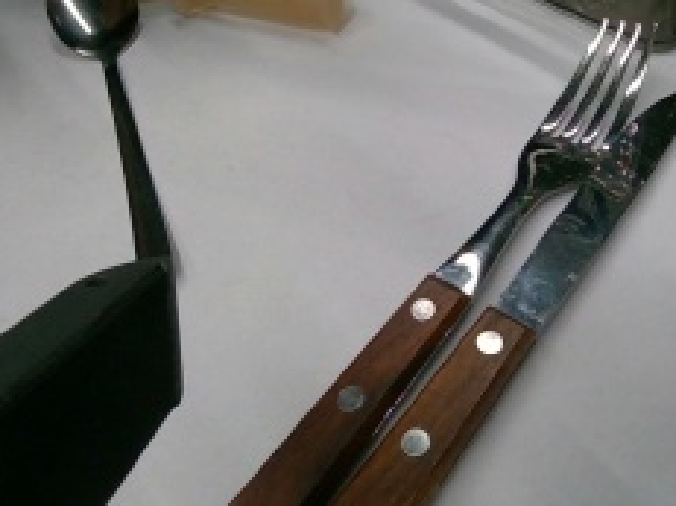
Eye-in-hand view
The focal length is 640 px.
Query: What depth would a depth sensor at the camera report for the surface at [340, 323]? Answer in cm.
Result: 16.1
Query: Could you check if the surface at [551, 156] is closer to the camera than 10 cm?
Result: no
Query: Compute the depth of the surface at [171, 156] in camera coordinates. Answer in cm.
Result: 22.0
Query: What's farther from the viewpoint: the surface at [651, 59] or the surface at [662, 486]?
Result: surface at [651, 59]
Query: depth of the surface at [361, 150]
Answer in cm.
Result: 20.1
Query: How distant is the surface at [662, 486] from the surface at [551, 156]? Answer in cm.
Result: 9.4
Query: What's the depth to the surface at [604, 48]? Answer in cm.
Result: 19.8
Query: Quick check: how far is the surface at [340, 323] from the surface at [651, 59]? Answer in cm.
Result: 13.7
